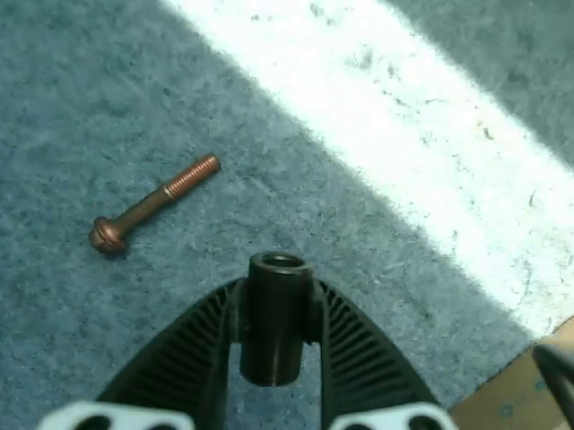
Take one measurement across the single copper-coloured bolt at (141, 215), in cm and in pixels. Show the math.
True size ~ 7.0 cm
Opposite edges: (91, 245), (216, 172)
Size in the image = sqrt((216 - 91)**2 + (245 - 172)**2) = 145 px
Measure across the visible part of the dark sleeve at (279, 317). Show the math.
True size ~ 4.3 cm
Opposite edges: (276, 386), (282, 251)
Size in the image = sqrt((282 - 276)**2 + (386 - 251)**2) = 135 px
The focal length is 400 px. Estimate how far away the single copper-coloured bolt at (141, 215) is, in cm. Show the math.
Distance from the camera = focal length * true size / size in the image = 400 * 7.0 / 145 = 19.3 cm
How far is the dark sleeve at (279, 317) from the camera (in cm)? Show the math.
Distance from the camera = focal length * true size / size in the image = 400 * 4.3 / 135 = 12.7 cm
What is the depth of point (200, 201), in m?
0.211
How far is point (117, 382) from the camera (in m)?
0.081
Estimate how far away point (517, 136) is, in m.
0.207
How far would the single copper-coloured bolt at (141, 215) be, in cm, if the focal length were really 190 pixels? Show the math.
Distance from the camera = focal length * true size / size in the image = 190 * 7.0 / 145 = 9.2 cm
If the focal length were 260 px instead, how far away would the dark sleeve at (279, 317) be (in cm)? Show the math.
Distance from the camera = focal length * true size / size in the image = 260 * 4.3 / 135 = 8.3 cm
